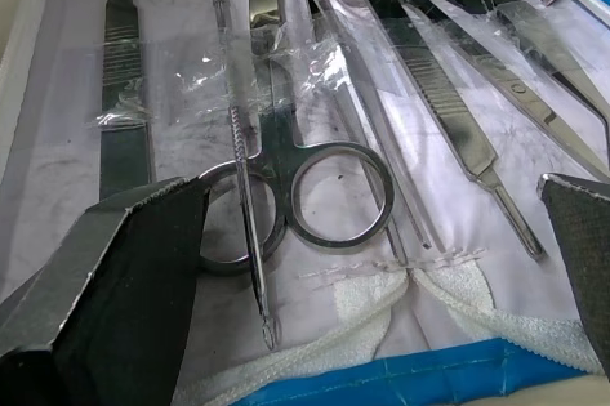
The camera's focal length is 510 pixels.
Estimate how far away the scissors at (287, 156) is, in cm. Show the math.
Physical size ≈ 2.5 cm
Edge pixels: (248, 163), (360, 144)
Size in the image = √((360 − 248)² + (163 − 144)²) = 114 px
Distance from the camera = focal length × physical size / size in the image = 510 × 2.5 / 114 = 11.2 cm
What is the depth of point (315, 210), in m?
0.106
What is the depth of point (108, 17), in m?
0.150
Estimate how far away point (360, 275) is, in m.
0.095
